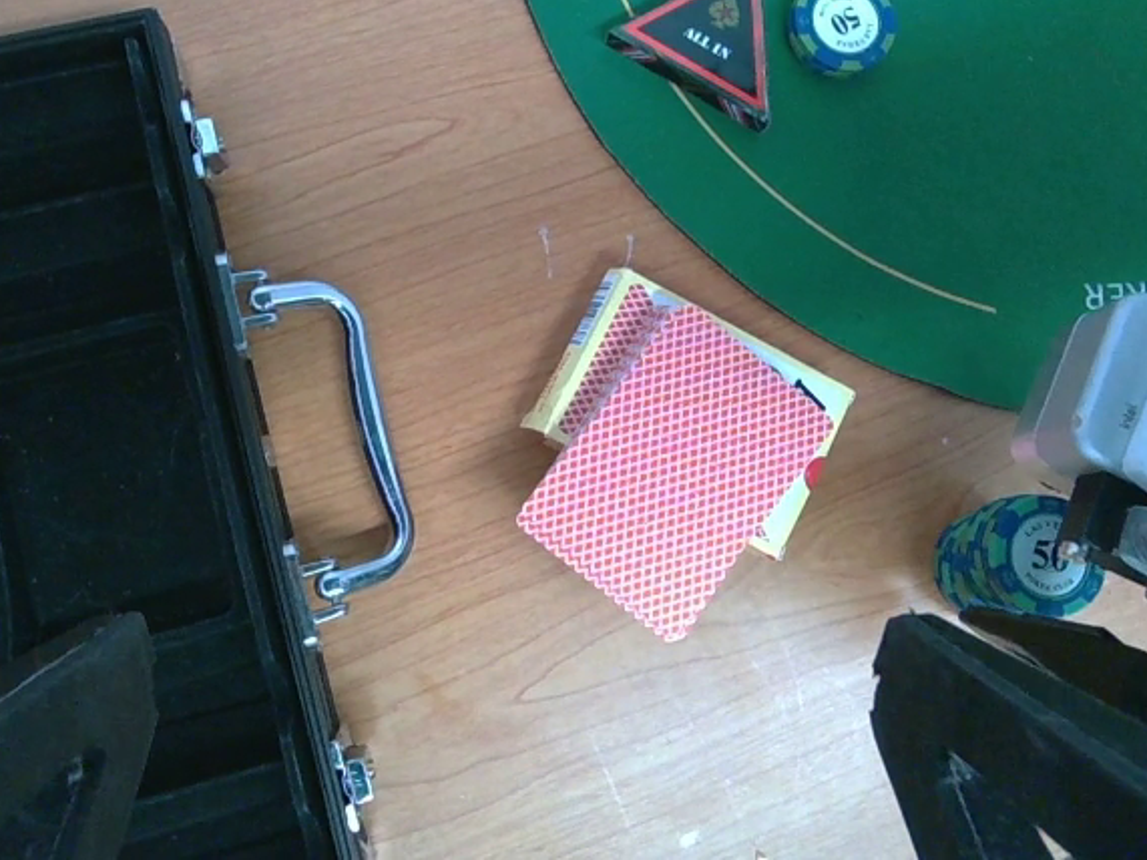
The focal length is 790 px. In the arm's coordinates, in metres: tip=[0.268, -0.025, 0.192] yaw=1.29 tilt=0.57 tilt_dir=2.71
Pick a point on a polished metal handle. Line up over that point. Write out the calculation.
Polished metal handle: at (336, 583)
Going straight down, the gripper lands at: (466, 545)
Gap right in the picture ≈ -0.042 m
Gap up in the picture ≈ -0.009 m
Picture right, in the arm's axes = (cos(yaw), sin(yaw)) = (cos(1.29), sin(1.29)) = (0.277, 0.961)
Picture up, in the arm's axes = (-sin(yaw), cos(yaw)) = (-0.961, 0.277)
Move = gap right · picture right + gap up · picture up = -0.042 · (0.277, 0.961) + (-0.009) · (-0.961, 0.277) = (-0.003, -0.043) m
Target = tip + move = (0.268, -0.025) + (-0.003, -0.043) = (0.265, -0.068) m
Length of the move = √((-0.003)² + (-0.043)²) = 0.043 m
Lined up to begin with (within 0.02 m)? 0.043 ≥ 0.02, so no
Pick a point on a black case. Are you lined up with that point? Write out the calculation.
Black case: at (71, 447)
Going straight down, the gripper lands at: (466, 545)
Gap right in the picture ≈ -0.132 m
Gap up in the picture ≈ 0.034 m
Picture right, in the arm's axes = (cos(yaw), sin(yaw)) = (cos(1.29), sin(1.29)) = (0.277, 0.961)
Picture up, in the arm's axes = (-sin(yaw), cos(yaw)) = (-0.961, 0.277)
Move = gap right · picture right + gap up · picture up = -0.132 · (0.277, 0.961) + 0.034 · (-0.961, 0.277) = (-0.069, -0.117) m
Target = tip + move = (0.268, -0.025) + (-0.069, -0.117) = (0.199, -0.142) m
Length of the move = √((-0.069)² + (-0.117)²) = 0.136 m
Lined up (within 0.02 m)? 0.136 ≥ 0.02, so no
